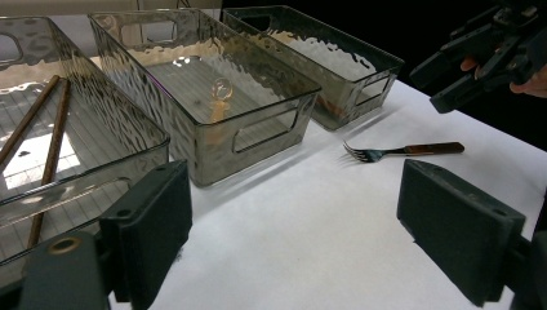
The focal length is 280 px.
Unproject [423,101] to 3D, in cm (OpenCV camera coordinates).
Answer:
(27.5, -9.9, 50.9)

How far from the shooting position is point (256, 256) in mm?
228

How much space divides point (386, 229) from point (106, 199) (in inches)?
10.12

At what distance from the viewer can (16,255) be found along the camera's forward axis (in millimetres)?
164

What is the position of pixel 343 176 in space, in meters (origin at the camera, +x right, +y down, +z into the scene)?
(0.080, 0.024, 0.319)

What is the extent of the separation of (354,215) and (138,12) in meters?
0.38

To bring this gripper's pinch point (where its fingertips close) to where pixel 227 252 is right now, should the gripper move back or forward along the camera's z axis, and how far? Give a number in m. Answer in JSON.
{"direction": "forward", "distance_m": 0.111}

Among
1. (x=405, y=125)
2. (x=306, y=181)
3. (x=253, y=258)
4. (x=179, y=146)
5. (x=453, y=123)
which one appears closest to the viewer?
(x=253, y=258)

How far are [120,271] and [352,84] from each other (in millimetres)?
317

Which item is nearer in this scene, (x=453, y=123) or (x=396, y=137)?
(x=396, y=137)

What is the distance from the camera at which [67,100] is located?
31.9cm

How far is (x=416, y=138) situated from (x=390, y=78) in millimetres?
97

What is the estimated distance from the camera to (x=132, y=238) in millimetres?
62

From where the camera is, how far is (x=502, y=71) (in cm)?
24.5

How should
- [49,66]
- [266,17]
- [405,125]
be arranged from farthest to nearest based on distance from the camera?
[266,17]
[405,125]
[49,66]

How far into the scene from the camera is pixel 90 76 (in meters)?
0.27

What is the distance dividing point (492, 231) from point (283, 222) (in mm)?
203

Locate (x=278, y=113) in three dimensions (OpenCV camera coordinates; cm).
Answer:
(0.4, -4.1, 27.1)

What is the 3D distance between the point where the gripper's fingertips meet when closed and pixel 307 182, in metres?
0.19

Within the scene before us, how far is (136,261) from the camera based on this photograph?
6.4 centimetres

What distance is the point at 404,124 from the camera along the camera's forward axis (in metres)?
0.43

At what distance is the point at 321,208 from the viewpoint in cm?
27.7

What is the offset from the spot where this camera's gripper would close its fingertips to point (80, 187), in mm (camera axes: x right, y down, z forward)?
(-124, 12, 52)

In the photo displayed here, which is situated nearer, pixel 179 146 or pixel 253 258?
pixel 253 258

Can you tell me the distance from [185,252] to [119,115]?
0.457 ft

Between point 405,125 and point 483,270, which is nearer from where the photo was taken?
point 483,270

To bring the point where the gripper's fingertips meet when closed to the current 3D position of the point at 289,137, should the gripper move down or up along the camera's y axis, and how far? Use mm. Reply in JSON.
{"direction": "up", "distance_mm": 28}
